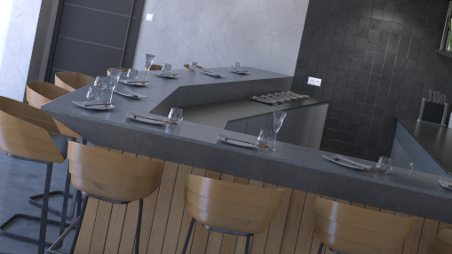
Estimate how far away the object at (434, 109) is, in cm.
886.9
